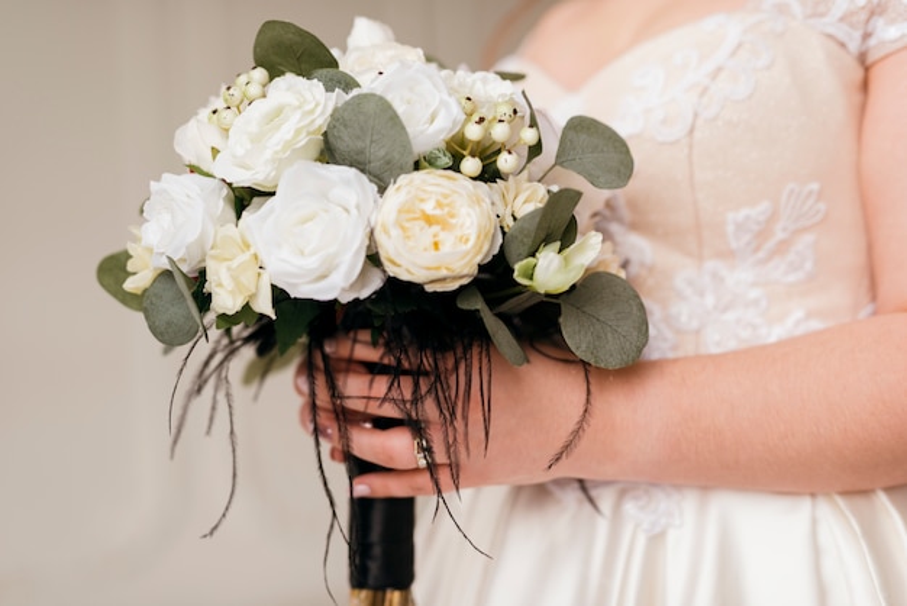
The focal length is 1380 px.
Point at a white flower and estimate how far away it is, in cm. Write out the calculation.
Position in the image: (318, 232)
Endpoints: (300, 163), (332, 299)
Size in pixels = sqrt((332 - 300)^2 + (299 - 163)^2) = 140 px
True size: about 7.3 cm
Depth = focal length * true size / size in pixels = 1380 * 7.3 / 140 = 72.0 cm
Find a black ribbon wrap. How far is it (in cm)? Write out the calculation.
Position in the image: (380, 535)
Endpoints: (375, 419), (386, 587)
Size in pixels = sqrt((386 - 375)^2 + (587 - 419)^2) = 168 px
True size: about 10.7 cm
Depth = focal length * true size / size in pixels = 1380 * 10.7 / 168 = 87.9 cm
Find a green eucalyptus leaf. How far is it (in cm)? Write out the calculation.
Position in the image: (370, 139)
Endpoints: (338, 108), (403, 173)
Size in pixels = sqrt((403 - 338)^2 + (173 - 108)^2) = 92 px
True size: about 4.9 cm
Depth = focal length * true size / size in pixels = 1380 * 4.9 / 92 = 73.5 cm
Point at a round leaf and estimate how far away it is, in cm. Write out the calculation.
Position in the image: (604, 321)
Endpoints: (583, 280), (628, 364)
Size in pixels = sqrt((628 - 583)^2 + (364 - 280)^2) = 95 px
True size: about 5.3 cm
Depth = focal length * true size / size in pixels = 1380 * 5.3 / 95 = 77.0 cm
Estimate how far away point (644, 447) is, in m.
0.818
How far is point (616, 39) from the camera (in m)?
1.013
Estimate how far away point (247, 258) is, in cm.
73.5
